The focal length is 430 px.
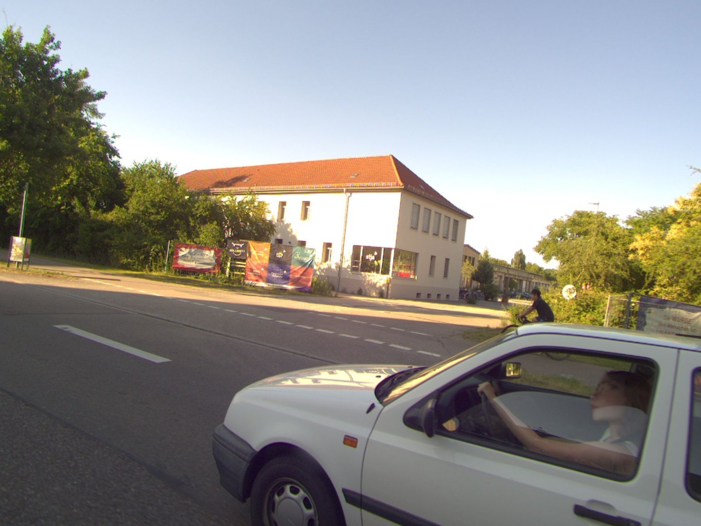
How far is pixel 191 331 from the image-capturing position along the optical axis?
8975 millimetres

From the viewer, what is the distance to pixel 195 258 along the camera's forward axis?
82.1ft

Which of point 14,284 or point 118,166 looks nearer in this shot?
point 14,284

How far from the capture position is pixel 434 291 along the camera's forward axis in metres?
39.4

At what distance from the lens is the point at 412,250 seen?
116ft

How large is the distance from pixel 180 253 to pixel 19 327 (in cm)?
1823

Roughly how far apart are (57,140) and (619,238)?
2874 centimetres

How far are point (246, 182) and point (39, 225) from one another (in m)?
21.4

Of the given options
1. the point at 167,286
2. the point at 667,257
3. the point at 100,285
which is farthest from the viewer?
the point at 167,286

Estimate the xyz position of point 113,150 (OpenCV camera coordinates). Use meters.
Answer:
(-19.53, -8.96, 35.84)

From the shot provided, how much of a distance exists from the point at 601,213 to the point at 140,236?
28735 millimetres

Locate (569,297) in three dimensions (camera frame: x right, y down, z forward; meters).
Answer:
(8.78, 1.34, 17.30)

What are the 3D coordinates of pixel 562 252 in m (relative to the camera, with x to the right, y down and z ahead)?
(11.71, -0.56, 24.01)

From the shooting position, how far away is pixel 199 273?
2505 centimetres

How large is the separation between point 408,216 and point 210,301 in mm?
22061

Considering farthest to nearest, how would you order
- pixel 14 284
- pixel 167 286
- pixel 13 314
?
pixel 167 286 → pixel 14 284 → pixel 13 314

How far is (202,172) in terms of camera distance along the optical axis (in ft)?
195

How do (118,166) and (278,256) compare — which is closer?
(278,256)

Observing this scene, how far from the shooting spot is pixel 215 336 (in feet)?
29.0

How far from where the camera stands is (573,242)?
24599 millimetres

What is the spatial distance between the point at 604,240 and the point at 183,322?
24256 millimetres

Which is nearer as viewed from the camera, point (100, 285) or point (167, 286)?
point (100, 285)

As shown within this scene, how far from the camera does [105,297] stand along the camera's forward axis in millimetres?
12733
